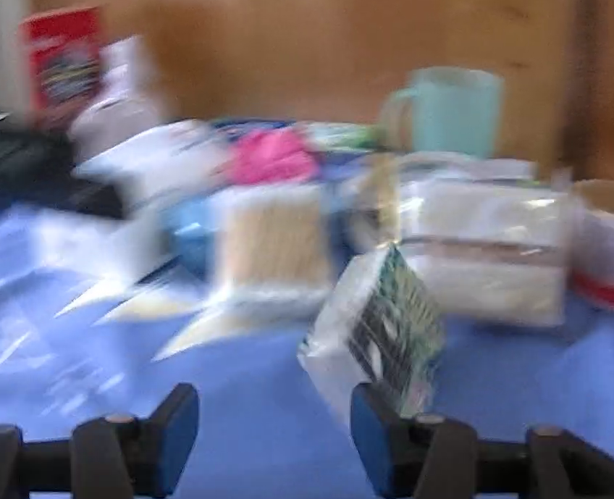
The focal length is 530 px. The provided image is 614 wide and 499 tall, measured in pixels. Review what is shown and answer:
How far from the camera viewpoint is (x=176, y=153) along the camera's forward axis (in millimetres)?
373

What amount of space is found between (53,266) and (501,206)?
0.269 metres

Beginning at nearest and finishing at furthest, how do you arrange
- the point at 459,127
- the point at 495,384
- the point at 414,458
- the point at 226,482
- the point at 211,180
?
the point at 414,458 → the point at 226,482 → the point at 495,384 → the point at 211,180 → the point at 459,127

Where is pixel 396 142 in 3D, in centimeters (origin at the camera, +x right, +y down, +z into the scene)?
(8.4, -10.0, 49.5)

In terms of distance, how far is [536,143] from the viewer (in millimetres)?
509

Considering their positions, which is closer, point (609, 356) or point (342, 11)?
point (609, 356)

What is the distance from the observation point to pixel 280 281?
0.886ft

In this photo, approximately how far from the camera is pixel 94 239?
0.996 feet

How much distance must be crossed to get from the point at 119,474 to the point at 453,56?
53.4cm

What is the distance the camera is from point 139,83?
1.716ft

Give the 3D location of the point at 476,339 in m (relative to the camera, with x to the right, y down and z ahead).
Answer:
(0.085, 0.044, 0.257)

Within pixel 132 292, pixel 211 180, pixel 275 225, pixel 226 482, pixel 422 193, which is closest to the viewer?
pixel 226 482

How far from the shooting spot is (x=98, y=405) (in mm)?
224

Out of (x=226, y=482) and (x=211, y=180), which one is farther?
(x=211, y=180)

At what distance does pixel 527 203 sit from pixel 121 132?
1.325ft

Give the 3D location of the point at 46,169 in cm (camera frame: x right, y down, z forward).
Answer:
(-6.2, -2.0, 11.8)

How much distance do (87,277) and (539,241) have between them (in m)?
0.260

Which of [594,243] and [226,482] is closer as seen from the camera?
[226,482]

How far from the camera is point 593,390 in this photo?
0.210 meters

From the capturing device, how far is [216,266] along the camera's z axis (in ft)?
0.928

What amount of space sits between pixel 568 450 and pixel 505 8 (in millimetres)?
506

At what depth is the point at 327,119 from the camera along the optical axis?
1.955ft

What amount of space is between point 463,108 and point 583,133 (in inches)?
5.42
